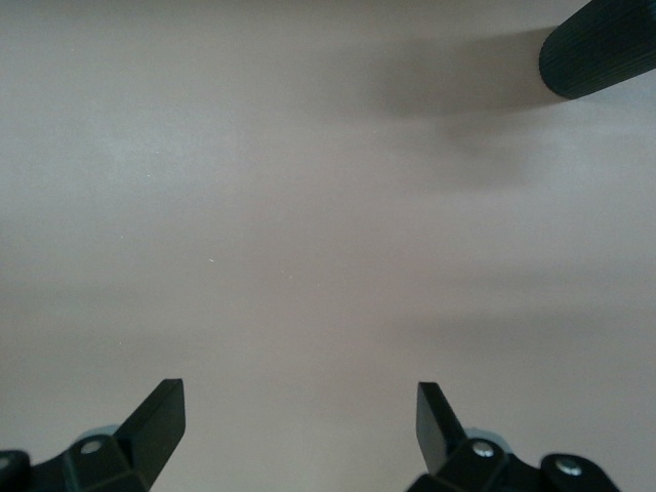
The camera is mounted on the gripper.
The distance between the camera and pixel <203, 400> comes out to 59.1 centimeters.
The distance from the camera to pixel <76, 157> is 54.3 centimeters.
The camera depth at pixel <227, 232> is 55.4 centimeters.
Pixel <514, 158> sits 53.0 centimeters from the camera.
From the viewpoint of this photo, pixel <624, 387> is 57.3 centimeters away.
